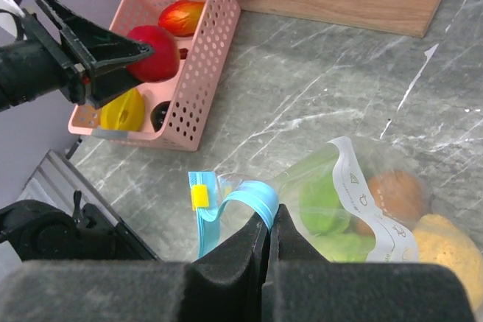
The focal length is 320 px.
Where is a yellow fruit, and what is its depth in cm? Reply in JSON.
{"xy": [448, 248], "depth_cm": 26.6}
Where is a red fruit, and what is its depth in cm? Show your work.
Pixel: (154, 69)
Opposite edges: (153, 26), (153, 82)
Apparent size = 82 − 26 = 56 px
True size ≈ 7.1 cm
Distance = focal length × true size ÷ apparent size = 320 × 7.1 ÷ 56 = 40.6 cm
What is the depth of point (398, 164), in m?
0.363
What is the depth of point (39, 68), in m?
0.337
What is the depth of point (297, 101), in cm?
44.6
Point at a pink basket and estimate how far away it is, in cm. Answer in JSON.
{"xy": [187, 90], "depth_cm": 44.6}
